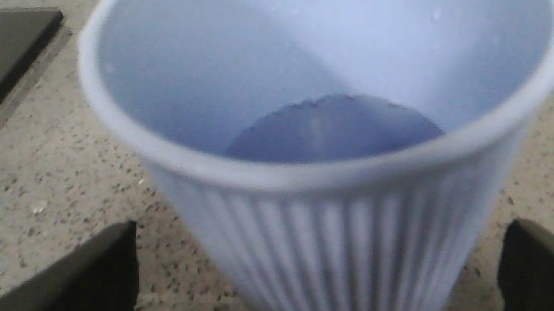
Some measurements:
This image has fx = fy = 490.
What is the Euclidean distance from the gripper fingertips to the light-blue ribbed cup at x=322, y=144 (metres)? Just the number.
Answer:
0.032
